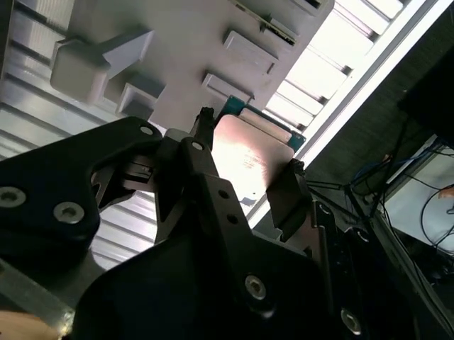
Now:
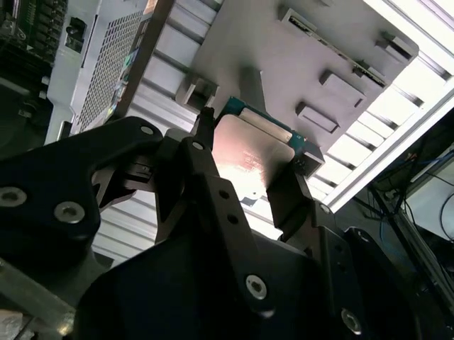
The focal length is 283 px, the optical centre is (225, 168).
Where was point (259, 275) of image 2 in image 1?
on the gripper
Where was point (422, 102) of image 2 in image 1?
[351, 69]
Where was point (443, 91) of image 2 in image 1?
[372, 54]
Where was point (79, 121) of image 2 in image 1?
out of view
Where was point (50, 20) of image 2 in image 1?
out of view
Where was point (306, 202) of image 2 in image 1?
on the gripper
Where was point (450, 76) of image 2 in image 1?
[378, 36]
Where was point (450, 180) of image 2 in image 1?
[428, 181]
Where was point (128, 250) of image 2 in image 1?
hidden
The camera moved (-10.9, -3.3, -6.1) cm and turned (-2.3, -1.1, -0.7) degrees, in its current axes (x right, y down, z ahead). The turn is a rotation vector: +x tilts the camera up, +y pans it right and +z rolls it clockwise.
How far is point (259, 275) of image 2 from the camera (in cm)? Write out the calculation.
Same point in image 1: it moves with the camera, so can't triangulate
Depth ≈ 6.5 cm
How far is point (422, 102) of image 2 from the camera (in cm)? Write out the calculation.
Same point in image 1: (351, 69)
Lens distortion: small
Without the rotation = (351, 69) rotated by (2.3, 1.1, 0.7) degrees = (361, 57)
Disparity in x = 361 - 422 = -61 px
Pixels from centre = 361 - 225 = 136 px
Depth = (focal length * move right - pixels from centre * move ahead) / disparity = (283 * (-10.9) - 136 * (-6.1)) / (-61) = (-3084.7 - (-829.6)) / (-61) = -2255.1 / (-61) = 37.0 cm
